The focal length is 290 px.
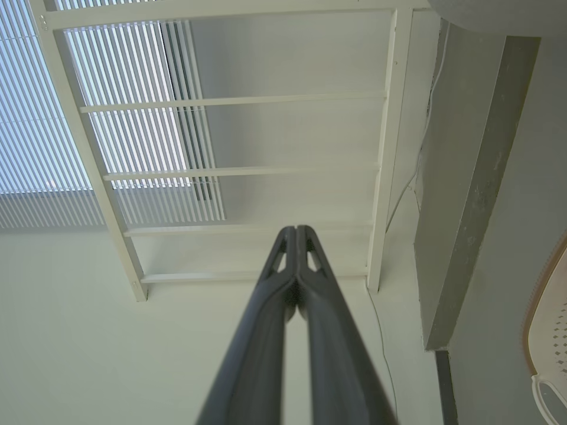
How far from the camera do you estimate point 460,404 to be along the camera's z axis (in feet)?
2.961

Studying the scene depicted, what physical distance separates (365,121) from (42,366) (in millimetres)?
1472

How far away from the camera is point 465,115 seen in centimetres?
70.4

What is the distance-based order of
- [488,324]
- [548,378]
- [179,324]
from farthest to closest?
[179,324] > [488,324] > [548,378]

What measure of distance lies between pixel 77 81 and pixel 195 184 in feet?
1.437

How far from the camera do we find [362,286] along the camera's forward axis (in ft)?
3.426

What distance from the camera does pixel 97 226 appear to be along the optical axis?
1.207 meters

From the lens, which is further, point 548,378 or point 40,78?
point 40,78

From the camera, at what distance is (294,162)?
42.86 inches

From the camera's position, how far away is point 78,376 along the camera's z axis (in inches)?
39.92

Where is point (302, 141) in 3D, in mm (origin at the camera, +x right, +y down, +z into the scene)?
(71, -259, 1055)

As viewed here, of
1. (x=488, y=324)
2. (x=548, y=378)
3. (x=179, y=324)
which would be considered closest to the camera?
(x=548, y=378)

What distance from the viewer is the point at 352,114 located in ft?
3.290

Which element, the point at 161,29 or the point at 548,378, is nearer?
the point at 548,378

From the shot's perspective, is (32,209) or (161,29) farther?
(32,209)

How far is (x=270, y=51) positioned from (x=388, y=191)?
0.581m

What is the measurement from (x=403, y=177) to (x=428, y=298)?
17.01 inches

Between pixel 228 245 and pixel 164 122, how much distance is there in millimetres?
493

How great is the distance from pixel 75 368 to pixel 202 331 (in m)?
0.479

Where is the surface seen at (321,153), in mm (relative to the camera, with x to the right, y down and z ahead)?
(144, -220, 1072)

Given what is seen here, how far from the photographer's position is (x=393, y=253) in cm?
107.5

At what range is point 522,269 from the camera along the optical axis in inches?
24.33

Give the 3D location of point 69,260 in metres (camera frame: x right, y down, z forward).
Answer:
(-0.870, 0.196, 1.167)
